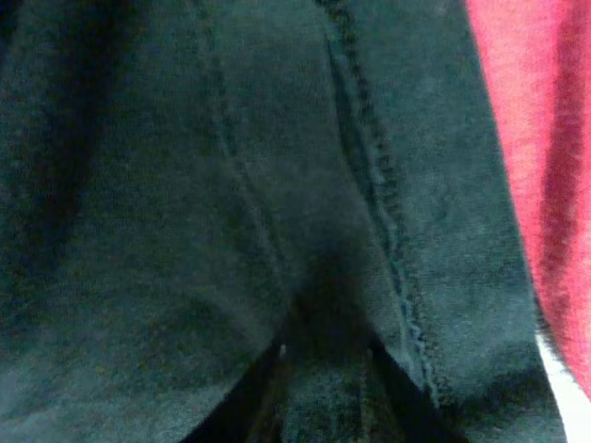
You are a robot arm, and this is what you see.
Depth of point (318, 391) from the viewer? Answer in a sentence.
Point (318, 391) is at a depth of 3.6 inches.
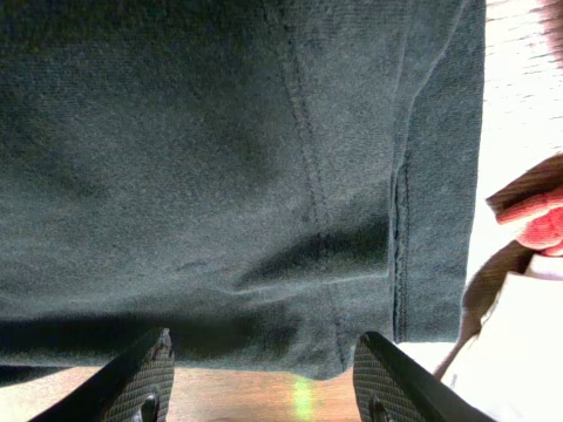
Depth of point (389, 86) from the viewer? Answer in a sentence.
Point (389, 86) is at a depth of 3.7 inches.
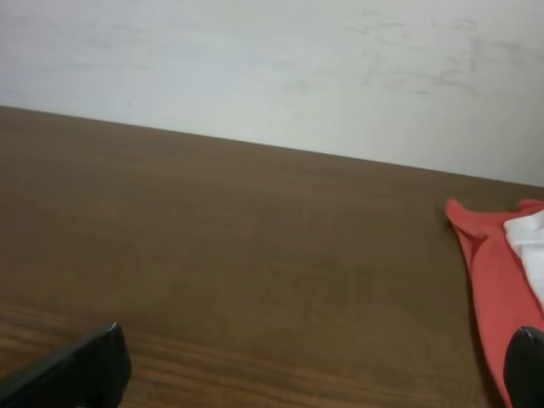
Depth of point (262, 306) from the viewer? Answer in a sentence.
Point (262, 306) is at a depth of 13.4 inches.
